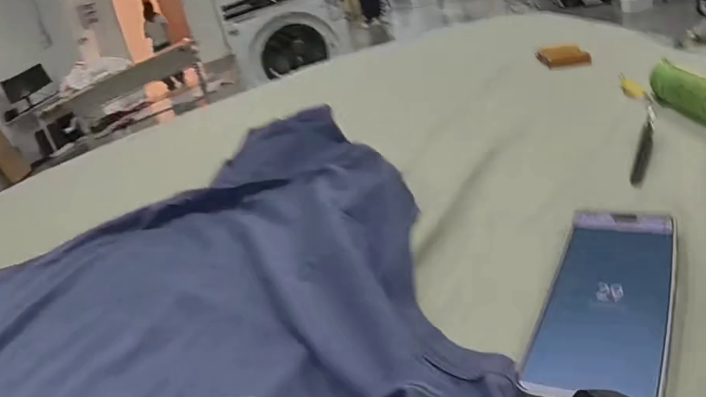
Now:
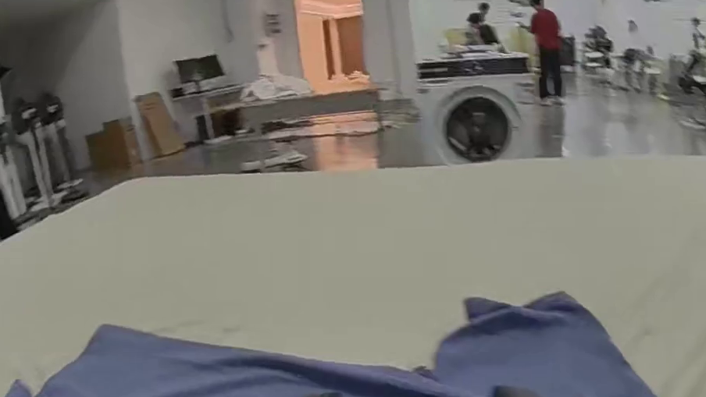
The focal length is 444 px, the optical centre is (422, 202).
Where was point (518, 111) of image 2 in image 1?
[332, 28]
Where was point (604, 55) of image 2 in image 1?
out of view
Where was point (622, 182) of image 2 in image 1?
[415, 56]
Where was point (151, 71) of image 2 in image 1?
out of view
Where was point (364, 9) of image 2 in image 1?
out of view
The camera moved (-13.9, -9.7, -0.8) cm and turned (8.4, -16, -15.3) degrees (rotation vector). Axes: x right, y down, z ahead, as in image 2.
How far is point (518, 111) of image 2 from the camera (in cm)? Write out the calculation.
Match in image 1: (332, 28)
Lens distortion: too large to triangulate
Depth by eye ≈ 220.9 cm
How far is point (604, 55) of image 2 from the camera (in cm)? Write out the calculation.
Match in image 1: out of view, so can't triangulate
Depth by eye ≈ 730.5 cm
